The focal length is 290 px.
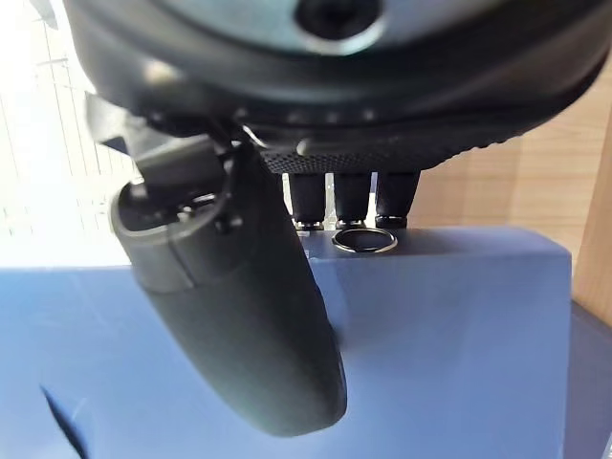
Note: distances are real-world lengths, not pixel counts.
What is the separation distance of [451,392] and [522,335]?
0.114ft

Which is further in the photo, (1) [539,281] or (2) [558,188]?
(2) [558,188]

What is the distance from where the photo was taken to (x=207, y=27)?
0.042 m

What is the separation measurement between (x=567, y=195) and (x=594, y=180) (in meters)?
0.049

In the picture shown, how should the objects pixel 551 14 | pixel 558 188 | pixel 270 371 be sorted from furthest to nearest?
1. pixel 558 188
2. pixel 270 371
3. pixel 551 14

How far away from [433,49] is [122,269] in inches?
4.60

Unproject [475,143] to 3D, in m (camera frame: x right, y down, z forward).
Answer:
(0.039, -0.021, 0.069)

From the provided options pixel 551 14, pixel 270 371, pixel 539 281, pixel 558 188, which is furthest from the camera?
pixel 558 188

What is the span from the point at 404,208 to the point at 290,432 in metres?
0.092

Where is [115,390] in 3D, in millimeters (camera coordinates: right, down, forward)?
(-79, 63, 115)

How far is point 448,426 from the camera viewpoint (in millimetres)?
116

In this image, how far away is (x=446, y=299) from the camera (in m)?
0.105

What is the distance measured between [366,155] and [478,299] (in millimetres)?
71

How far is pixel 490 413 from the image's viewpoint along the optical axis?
0.114 m

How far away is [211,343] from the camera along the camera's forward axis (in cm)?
6.2

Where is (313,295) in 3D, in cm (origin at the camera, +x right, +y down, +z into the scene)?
(0.0, 1.7, 7.8)

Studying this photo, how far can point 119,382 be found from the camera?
113 millimetres

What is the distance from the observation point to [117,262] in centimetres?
10.7

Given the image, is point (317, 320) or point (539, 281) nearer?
point (317, 320)

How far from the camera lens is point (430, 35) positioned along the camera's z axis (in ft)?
0.143

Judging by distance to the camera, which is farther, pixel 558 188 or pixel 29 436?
pixel 558 188

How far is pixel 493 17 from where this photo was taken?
41 millimetres
